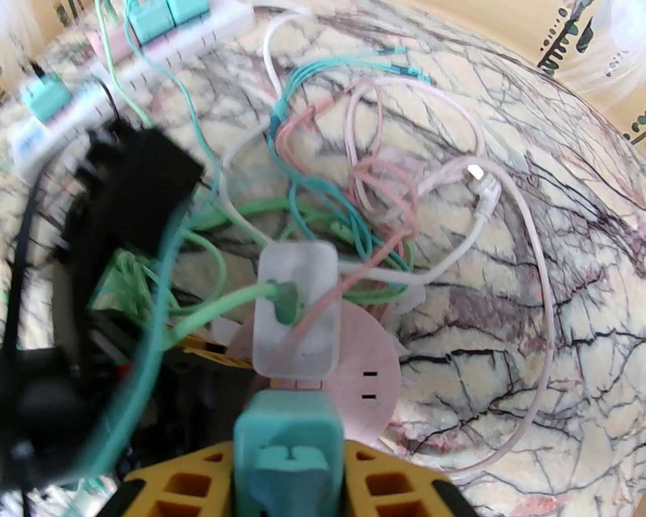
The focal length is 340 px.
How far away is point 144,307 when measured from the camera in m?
0.219

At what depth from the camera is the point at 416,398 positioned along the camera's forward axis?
0.199m

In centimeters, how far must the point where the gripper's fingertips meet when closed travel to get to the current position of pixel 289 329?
4.5

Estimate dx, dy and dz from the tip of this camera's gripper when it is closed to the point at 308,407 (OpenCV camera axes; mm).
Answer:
(2, -16, -19)

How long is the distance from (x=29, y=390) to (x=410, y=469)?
0.377 ft

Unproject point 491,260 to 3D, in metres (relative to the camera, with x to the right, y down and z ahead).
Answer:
(0.152, -0.001, 0.222)

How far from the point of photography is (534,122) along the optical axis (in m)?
0.260

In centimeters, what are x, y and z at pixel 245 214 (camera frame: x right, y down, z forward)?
(-3.2, -3.3, 23.9)

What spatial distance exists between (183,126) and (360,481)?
0.936 ft

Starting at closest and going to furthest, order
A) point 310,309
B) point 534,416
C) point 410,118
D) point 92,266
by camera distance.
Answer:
point 92,266
point 310,309
point 534,416
point 410,118

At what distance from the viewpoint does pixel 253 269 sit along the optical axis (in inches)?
9.00

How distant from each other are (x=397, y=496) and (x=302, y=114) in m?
0.269

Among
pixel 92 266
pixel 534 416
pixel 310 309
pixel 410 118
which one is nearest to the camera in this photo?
pixel 92 266

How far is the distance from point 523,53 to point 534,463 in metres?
0.492

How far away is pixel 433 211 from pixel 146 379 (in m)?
0.219

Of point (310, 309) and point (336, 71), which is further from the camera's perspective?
point (336, 71)

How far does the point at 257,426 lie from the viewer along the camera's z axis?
64 millimetres

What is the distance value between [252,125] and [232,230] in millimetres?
95

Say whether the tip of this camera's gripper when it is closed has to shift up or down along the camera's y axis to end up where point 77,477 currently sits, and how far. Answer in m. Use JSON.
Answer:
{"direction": "down", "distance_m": 0.028}

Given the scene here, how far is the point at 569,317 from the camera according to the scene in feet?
0.671

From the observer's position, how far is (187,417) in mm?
109

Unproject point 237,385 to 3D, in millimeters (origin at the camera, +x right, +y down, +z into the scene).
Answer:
(-20, 47, 122)

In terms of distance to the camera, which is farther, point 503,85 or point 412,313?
point 503,85

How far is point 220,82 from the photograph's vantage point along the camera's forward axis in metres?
0.281

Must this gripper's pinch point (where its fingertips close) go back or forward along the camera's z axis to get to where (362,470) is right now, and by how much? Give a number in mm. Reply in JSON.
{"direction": "back", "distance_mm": 23}

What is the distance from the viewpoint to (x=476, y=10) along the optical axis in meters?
0.292

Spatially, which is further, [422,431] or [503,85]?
[503,85]
